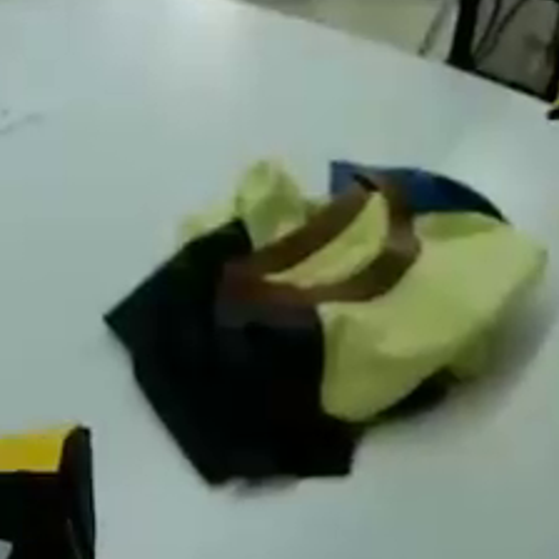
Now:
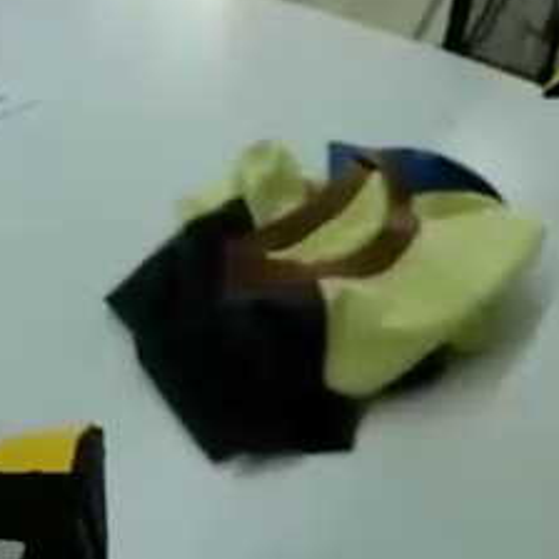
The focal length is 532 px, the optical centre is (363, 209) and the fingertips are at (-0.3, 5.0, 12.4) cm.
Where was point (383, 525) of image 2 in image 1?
[379, 550]
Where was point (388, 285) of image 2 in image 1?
[386, 309]
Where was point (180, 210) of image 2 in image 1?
[180, 231]
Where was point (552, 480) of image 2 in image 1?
[551, 504]
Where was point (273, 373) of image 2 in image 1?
[269, 397]
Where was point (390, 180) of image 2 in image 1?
[391, 201]
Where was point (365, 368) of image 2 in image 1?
[362, 393]
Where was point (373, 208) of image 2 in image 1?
[373, 230]
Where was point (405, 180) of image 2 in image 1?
[407, 201]
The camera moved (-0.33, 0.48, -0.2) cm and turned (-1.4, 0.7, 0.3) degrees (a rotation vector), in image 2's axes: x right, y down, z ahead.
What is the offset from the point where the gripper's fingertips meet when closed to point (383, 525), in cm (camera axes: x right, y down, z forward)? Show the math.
Match in image 1: (379, 550)
Lens distortion: too large to triangulate
Estimated depth ≈ 19.3 cm
Right of the camera ≈ 0.8 cm
Down from the camera ≈ 13.2 cm
From the fingertips = (right, down, depth) − fingertips = (0.8, 13.2, 19.3) − (-0.3, 5.0, 12.4) = (1.1, 8.2, 6.9) cm
Is that point where the fingertips would close? no
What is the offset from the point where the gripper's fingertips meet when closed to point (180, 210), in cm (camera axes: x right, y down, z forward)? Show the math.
Match in image 1: (180, 231)
Lens distortion: small
Corrected for the turn = (180, 231) rotated by (1.4, -0.7, -0.3) degrees = (173, 219)
Disparity in y = 219 − 210 = 9 px, too small to triangulate
Estimated depth ≈ 33.2 cm
Right of the camera ≈ -11.9 cm
Down from the camera ≈ 0.1 cm
From the fingertips = (right, down, depth) − fingertips = (-11.9, 0.1, 33.2) − (-0.3, 5.0, 12.4) = (-11.6, -4.9, 20.8) cm
Is that point where the fingertips would close? no
